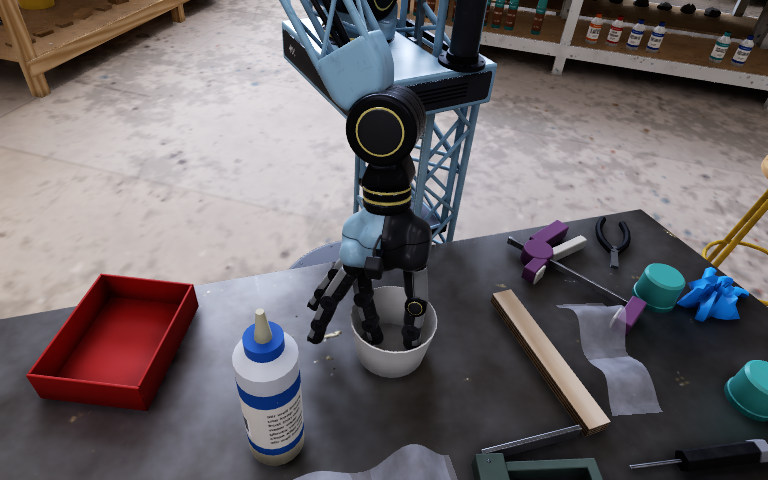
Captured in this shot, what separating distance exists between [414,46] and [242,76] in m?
2.708

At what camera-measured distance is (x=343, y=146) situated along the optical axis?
2835 millimetres

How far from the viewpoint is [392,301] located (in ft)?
2.509

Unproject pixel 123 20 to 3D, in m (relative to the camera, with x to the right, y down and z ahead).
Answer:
(-1.769, -1.490, 3.500)

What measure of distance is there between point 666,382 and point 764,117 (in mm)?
3639

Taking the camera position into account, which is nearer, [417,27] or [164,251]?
[417,27]

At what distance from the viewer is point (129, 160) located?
2.596 meters

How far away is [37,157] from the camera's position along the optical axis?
256.4 cm

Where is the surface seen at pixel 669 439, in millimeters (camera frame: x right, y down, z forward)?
(372, 260, 672)

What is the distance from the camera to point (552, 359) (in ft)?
2.410

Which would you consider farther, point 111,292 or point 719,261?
point 719,261

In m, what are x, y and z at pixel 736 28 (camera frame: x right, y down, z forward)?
(2.895, -1.737, 4.232)

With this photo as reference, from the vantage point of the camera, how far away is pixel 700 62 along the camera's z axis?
11.723 feet

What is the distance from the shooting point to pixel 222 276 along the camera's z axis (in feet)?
6.655

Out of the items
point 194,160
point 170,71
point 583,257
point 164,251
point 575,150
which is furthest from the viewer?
point 170,71

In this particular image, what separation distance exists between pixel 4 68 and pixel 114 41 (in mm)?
734

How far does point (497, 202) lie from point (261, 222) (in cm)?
113.2

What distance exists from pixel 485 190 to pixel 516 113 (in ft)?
3.077

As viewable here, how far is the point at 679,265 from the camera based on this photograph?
938 millimetres

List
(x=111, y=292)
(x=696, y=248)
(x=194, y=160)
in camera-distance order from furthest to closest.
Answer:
1. (x=194, y=160)
2. (x=696, y=248)
3. (x=111, y=292)

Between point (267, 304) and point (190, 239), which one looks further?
point (190, 239)

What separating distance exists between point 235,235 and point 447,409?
67.44 inches

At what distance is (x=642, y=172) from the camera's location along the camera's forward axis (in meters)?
2.834
